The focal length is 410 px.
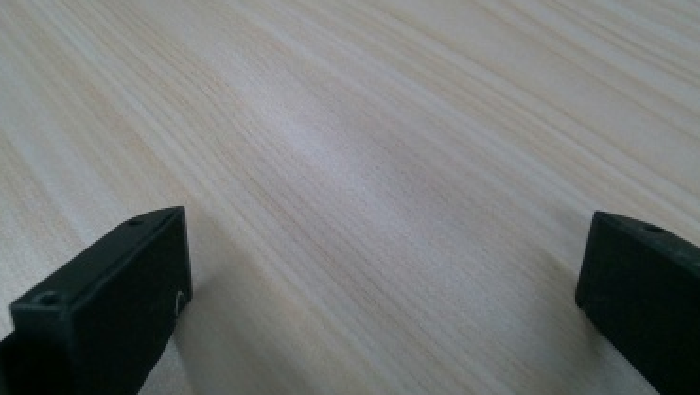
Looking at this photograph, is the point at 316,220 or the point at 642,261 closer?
the point at 642,261

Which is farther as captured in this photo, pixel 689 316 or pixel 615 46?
pixel 615 46

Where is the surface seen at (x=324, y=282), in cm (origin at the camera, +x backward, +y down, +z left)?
(-10.0, 2.1, 0.6)

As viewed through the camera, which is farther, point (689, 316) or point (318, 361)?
point (318, 361)

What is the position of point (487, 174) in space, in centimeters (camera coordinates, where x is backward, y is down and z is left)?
(-11.3, -0.6, -3.8)

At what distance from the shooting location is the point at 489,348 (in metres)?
0.093

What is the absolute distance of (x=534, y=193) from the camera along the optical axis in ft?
0.364

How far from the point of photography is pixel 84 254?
0.060 metres

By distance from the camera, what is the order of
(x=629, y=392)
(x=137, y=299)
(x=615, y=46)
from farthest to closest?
(x=615, y=46) > (x=629, y=392) > (x=137, y=299)

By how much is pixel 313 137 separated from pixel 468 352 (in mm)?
69

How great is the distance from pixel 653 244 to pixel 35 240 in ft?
0.447

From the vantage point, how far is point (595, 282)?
0.268 ft

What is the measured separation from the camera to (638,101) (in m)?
0.126

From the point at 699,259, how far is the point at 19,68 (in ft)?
0.596

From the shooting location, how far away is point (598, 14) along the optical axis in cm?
14.3

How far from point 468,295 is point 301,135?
0.204 feet

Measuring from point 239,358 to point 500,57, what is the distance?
11.7cm

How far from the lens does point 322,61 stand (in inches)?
5.17

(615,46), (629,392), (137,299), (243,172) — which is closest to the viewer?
(137,299)

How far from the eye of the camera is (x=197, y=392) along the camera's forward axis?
0.089m

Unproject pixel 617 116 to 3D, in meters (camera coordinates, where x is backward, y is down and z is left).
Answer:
(-0.123, -0.024, -0.080)

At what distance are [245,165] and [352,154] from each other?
30 millimetres

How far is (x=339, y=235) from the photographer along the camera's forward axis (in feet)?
0.345
